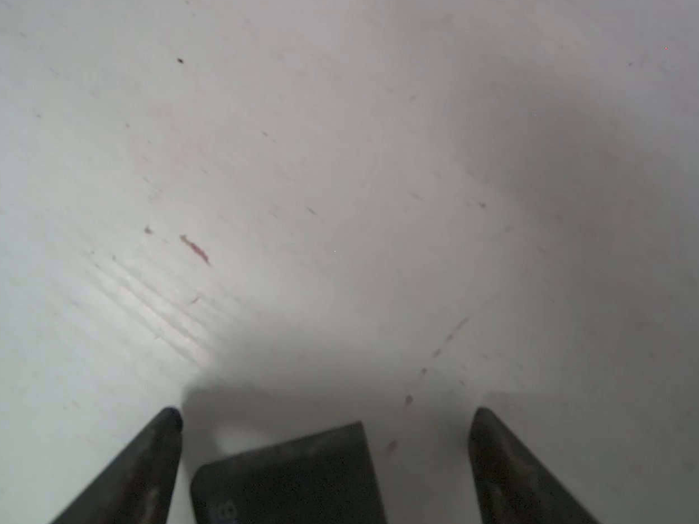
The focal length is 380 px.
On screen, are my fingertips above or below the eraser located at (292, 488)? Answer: above
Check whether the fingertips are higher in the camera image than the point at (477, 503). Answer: yes
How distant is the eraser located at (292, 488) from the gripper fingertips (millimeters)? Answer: 13
